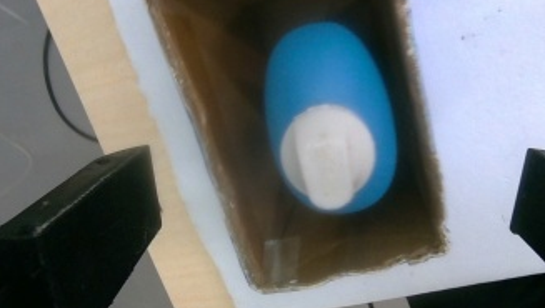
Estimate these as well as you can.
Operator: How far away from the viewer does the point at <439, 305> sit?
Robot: about 0.45 metres
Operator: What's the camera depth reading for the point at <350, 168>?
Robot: about 0.12 metres
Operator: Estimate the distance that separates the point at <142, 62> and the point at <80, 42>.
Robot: about 0.08 metres
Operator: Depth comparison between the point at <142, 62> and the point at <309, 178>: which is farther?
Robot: the point at <142, 62>
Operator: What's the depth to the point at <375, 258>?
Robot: about 0.17 metres
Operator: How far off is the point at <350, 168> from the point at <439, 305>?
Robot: about 0.42 metres
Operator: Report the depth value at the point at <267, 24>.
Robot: about 0.30 metres
